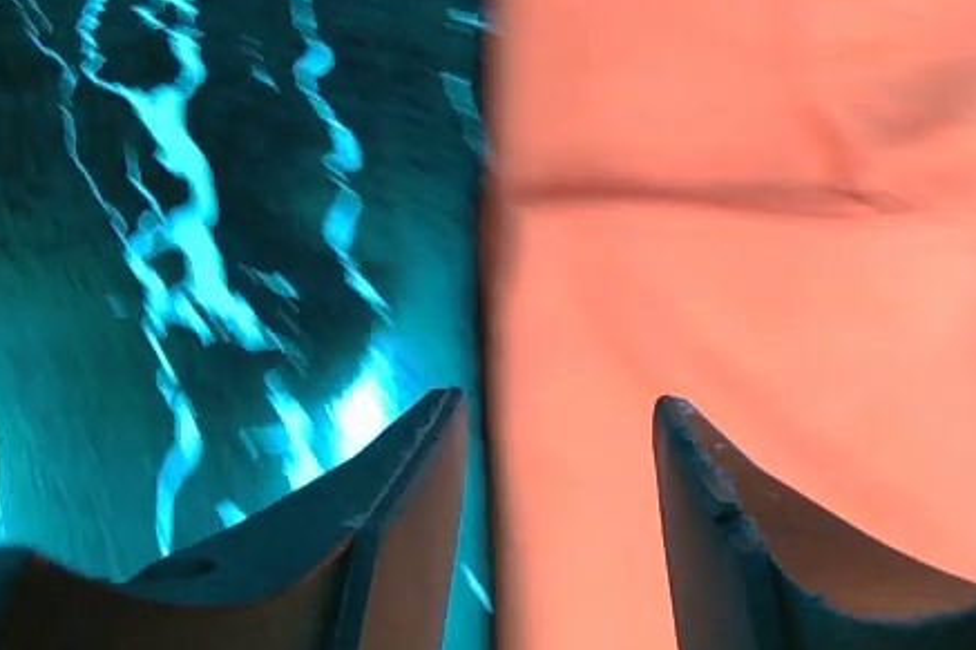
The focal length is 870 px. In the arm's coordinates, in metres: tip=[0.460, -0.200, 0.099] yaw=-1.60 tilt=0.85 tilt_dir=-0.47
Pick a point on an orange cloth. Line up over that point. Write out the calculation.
Orange cloth: at (773, 206)
Where the gripper would land: (409, 338)
Gap right in the image ≈ 0.104 m
Gap up in the image ≈ 0.036 m
Image right, in the arm's axes = (cos(yaw), sin(yaw)) = (cos(-1.60), sin(-1.60)) = (-0.029, -1.000)
Image up, in the arm's axes = (-sin(yaw), cos(yaw)) = (1.000, -0.029)
Move = gap right · image right + gap up · image up = 0.104 · (-0.029, -1.000) + 0.036 · (1.000, -0.029) = (0.033, -0.105) m
New position = tip + move = (0.460, -0.200) + (0.033, -0.105) = (0.493, -0.305) m
Distance to move = √(0.033² + (-0.105)²) = 0.110 m
Lined up to begin with (within 0.02 m)? 0.110 ≥ 0.02, so no
